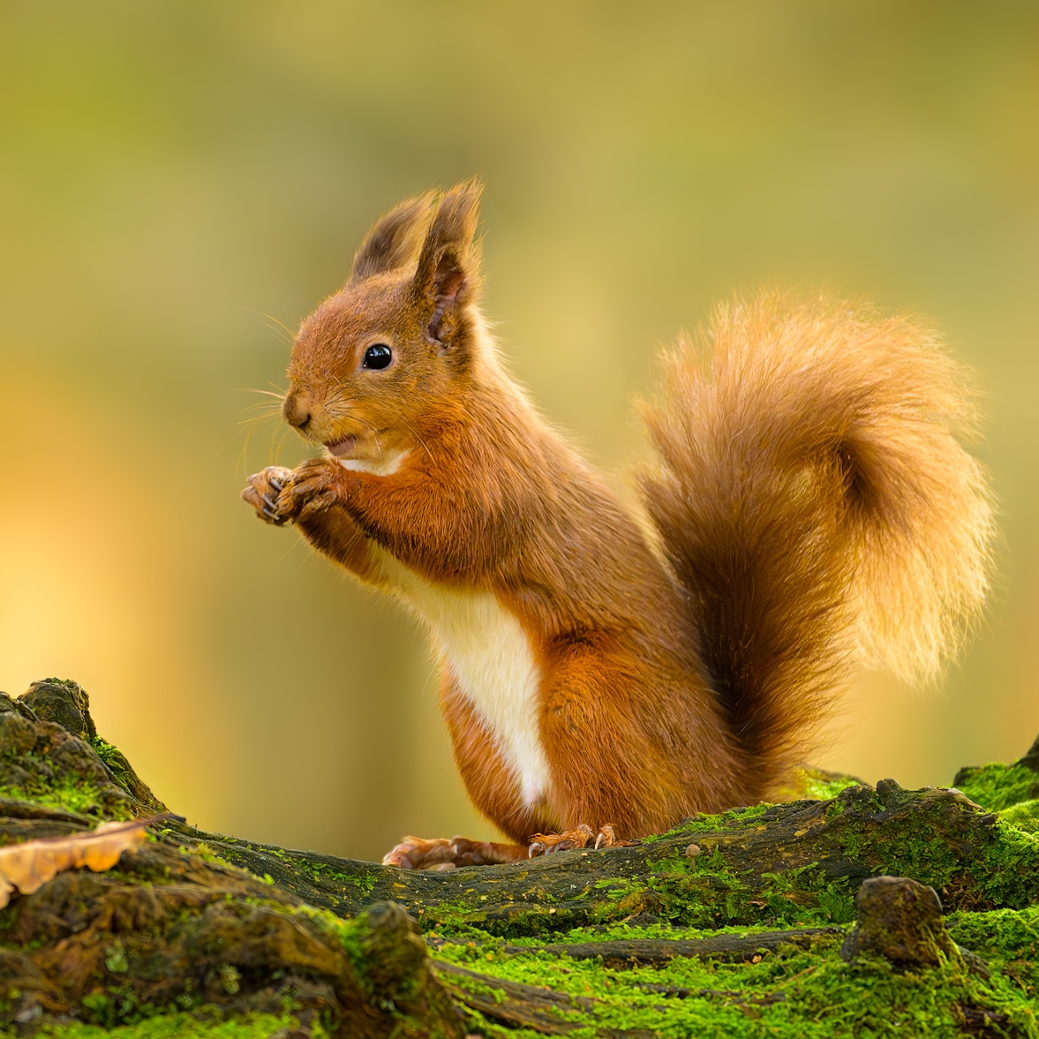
depth reading for the red squirrel ... 54.1 cm
